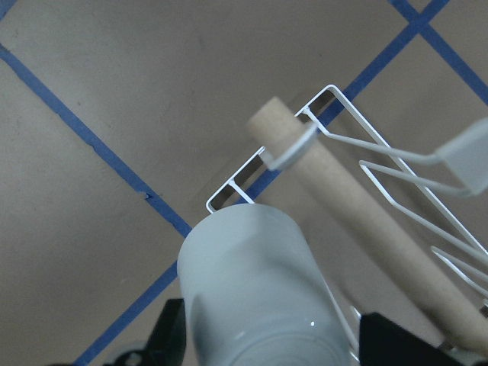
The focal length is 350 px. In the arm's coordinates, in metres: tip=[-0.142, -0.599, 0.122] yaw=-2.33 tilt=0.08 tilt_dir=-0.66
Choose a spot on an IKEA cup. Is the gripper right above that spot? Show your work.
IKEA cup: at (251, 267)
Where the gripper would land: (271, 310)
Offset right in the picture ≈ -0.009 m
Offset up in the picture ≈ 0.024 m
Picture right, in the arm's axes = (cos(yaw), sin(yaw)) = (cos(-2.33), sin(-2.33)) = (-0.688, -0.725)
Picture up, in the arm's axes = (-sin(yaw), cos(yaw)) = (0.725, -0.688)
Move = offset right × picture right + offset up × picture up = -0.009 × (-0.688, -0.725) + 0.024 × (0.725, -0.688) = (0.024, -0.010) m
Goal = tip + move = (-0.142, -0.599) + (0.024, -0.010) = (-0.118, -0.609) m
Distance to move = √(0.024² + (-0.010)²) = 0.026 m
Lined up (within 0.02 m)? 0.026 ≥ 0.02, so no
